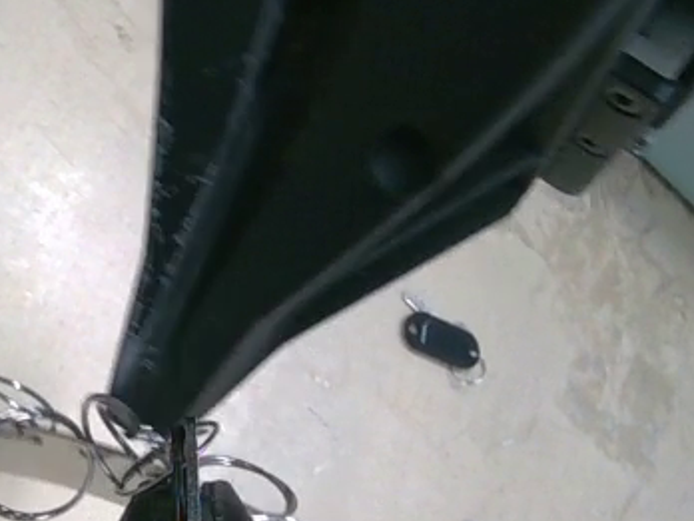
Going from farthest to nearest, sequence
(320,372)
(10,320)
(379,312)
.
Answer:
(379,312)
(320,372)
(10,320)

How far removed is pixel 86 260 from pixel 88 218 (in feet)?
0.067

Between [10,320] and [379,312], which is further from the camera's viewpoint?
[379,312]

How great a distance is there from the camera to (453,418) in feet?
1.548

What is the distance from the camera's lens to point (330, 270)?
11.3 centimetres

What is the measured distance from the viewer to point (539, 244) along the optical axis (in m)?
0.542

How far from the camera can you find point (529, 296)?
1.730ft

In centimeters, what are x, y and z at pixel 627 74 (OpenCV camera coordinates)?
(3.3, -2.2, 11.3)

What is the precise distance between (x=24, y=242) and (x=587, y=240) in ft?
1.147

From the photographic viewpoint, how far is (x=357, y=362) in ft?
1.469

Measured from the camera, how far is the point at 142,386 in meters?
0.139

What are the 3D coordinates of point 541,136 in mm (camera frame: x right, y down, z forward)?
(25, -16, 123)

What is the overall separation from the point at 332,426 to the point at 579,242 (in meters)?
0.218

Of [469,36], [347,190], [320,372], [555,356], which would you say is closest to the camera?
[469,36]

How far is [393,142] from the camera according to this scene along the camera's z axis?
0.098 m

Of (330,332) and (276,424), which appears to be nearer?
(276,424)

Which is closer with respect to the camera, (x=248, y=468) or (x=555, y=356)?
(x=248, y=468)

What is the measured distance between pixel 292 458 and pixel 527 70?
35.1 centimetres

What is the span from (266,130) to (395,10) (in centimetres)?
2.7

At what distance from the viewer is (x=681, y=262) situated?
610 mm

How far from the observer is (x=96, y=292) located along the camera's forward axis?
38.0cm

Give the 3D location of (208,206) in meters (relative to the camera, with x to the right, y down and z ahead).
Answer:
(-0.019, -0.007, 0.116)
